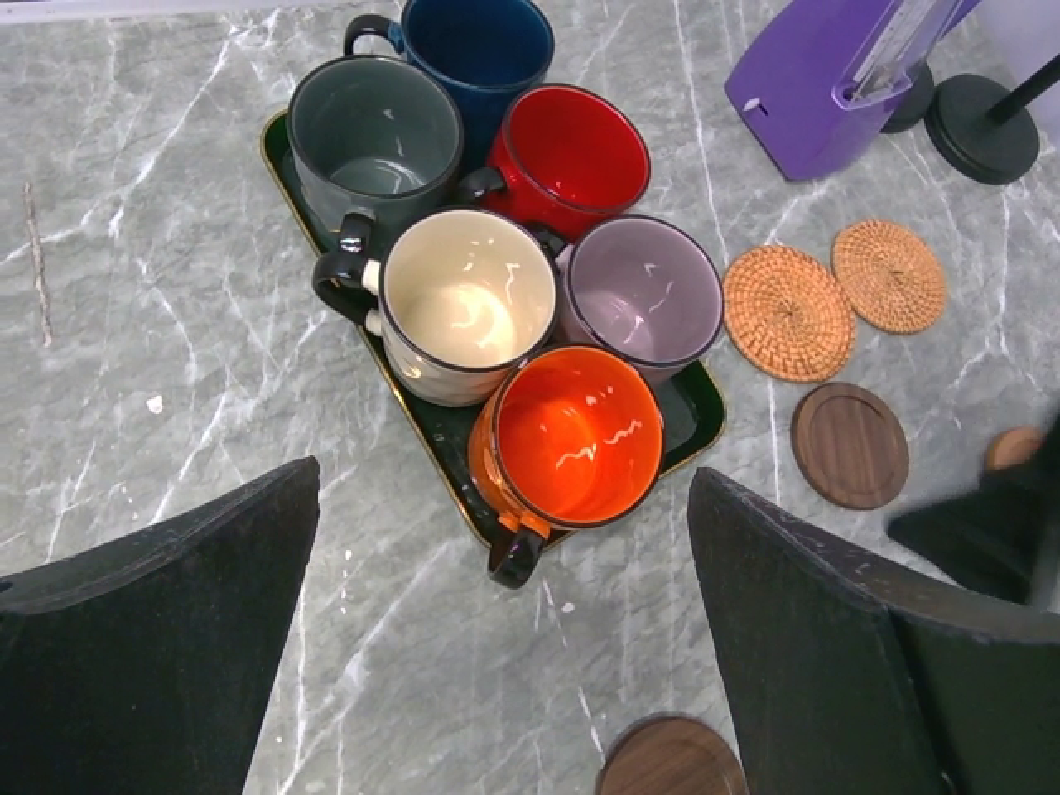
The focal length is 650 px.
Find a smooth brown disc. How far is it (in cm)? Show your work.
Location: (848, 439)
Edge pixels: (820, 387), (879, 506)
Size in the image = sqrt((879 - 820)^2 + (506 - 387)^2) = 133 px
Physical size ≈ 8.8 cm
Distance = focal length * physical size / size in the image = 650 * 8.8 / 133 = 43.0 cm
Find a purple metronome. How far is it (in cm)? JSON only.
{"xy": [822, 78], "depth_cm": 45.3}
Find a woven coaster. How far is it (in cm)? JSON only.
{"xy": [789, 318], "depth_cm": 46.5}
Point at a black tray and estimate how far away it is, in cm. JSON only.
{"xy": [689, 398], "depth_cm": 42.5}
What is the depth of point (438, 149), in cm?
36.8
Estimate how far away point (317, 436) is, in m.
0.371
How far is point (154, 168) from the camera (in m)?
0.398
